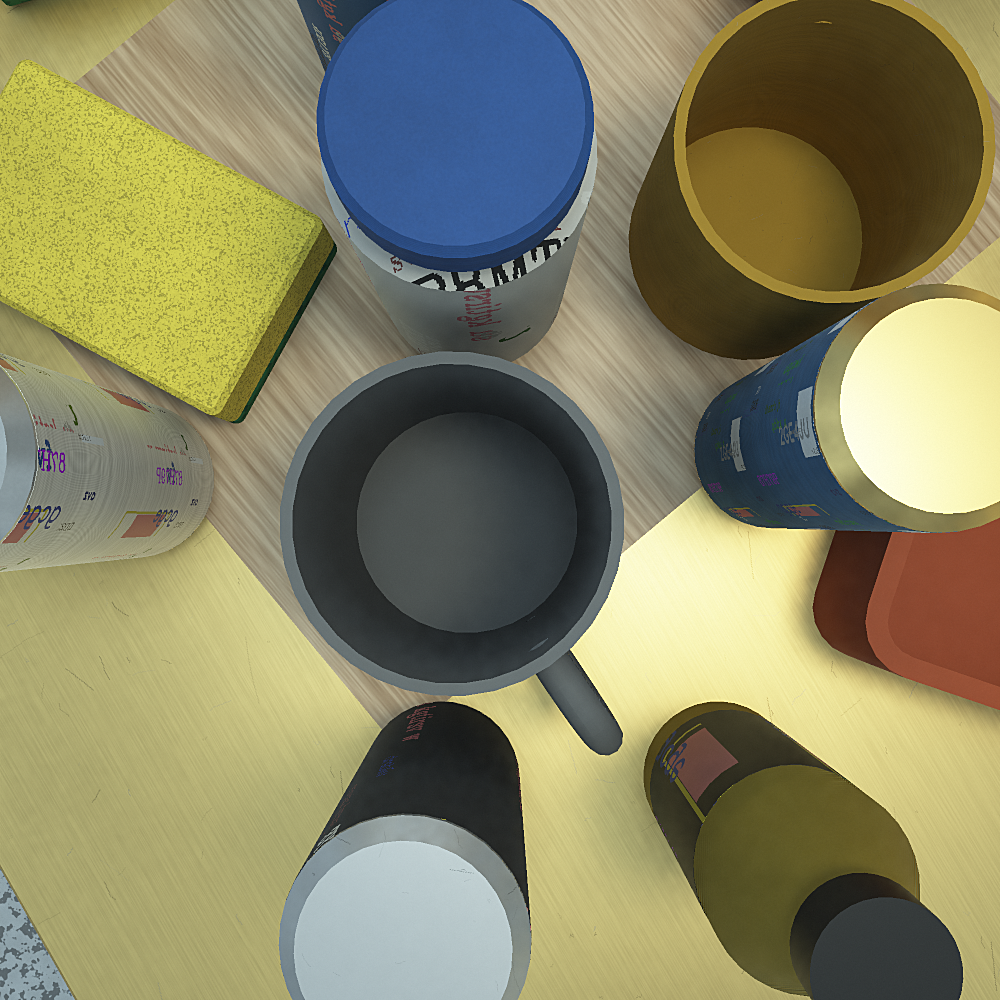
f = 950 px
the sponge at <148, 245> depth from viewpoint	30.3cm
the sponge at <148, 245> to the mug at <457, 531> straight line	13.6cm
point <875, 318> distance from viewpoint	19.9cm
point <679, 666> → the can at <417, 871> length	15.7cm
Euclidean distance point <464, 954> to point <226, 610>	17.1cm
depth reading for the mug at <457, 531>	32.7cm
